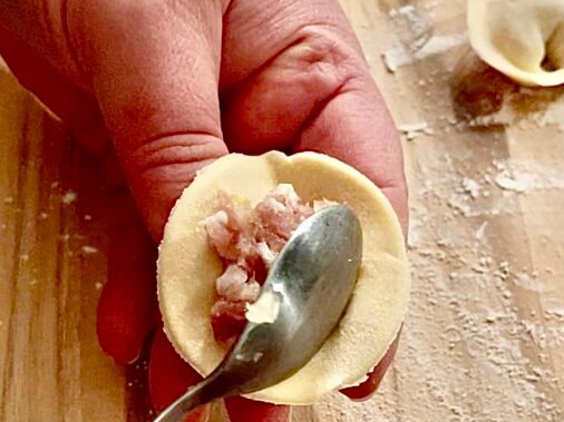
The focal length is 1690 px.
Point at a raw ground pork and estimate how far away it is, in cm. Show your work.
Pixel: (248, 251)
Edges: (215, 337), (279, 185)
Apparent size = √((279 - 215)² + (337 - 185)²) = 165 px
True size ≈ 3.8 cm
Depth = focal length · true size / apparent size = 1690 · 3.8 / 165 = 38.9 cm
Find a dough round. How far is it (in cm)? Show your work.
Pixel: (205, 267)
Edges: (167, 226), (405, 311)
Apparent size = √((405 - 167)² + (311 - 226)²) = 253 px
True size ≈ 5.9 cm
Depth = focal length · true size / apparent size = 1690 · 5.9 / 253 = 39.4 cm
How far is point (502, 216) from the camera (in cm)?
46.5
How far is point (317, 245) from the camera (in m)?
0.380
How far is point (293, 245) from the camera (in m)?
0.376
